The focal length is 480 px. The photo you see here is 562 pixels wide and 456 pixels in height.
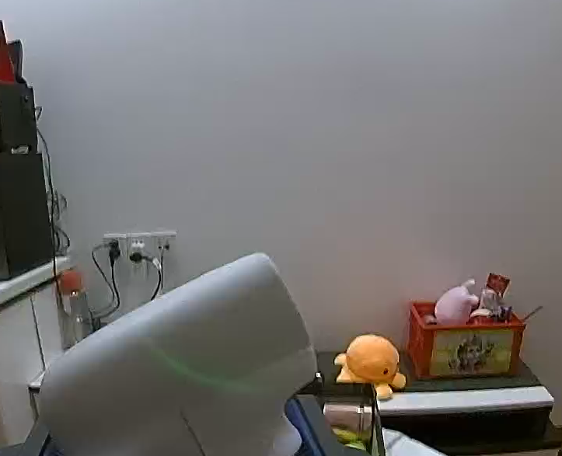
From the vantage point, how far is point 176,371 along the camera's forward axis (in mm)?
76

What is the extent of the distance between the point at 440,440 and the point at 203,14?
137.6 centimetres

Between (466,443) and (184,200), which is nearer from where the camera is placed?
(466,443)

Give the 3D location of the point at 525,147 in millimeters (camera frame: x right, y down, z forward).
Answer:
(783, -267, 1371)

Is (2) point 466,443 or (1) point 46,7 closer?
(2) point 466,443

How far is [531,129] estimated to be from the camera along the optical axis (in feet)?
4.467

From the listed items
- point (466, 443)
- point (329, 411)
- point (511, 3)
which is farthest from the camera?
point (511, 3)

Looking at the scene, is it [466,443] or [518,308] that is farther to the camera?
[518,308]

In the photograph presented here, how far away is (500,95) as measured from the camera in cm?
135.4

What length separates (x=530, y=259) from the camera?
4.630 ft

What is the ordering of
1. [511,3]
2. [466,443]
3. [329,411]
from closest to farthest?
[329,411] → [466,443] → [511,3]

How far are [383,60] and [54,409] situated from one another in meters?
1.442

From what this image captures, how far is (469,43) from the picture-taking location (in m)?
1.340

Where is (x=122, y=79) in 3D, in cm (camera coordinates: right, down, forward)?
(-47.9, -48.1, 141.2)

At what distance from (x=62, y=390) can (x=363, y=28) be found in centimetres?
145.9

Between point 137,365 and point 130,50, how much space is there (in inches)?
59.64

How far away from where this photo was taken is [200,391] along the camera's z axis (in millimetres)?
77

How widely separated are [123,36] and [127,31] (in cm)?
1.8

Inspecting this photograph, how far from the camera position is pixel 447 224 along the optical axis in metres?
1.415

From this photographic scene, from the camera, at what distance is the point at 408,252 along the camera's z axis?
4.702 feet

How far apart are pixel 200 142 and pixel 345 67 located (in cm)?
49.7

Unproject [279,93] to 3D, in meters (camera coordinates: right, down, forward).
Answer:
(0.006, -0.399, 1.393)

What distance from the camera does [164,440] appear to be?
0.248 ft
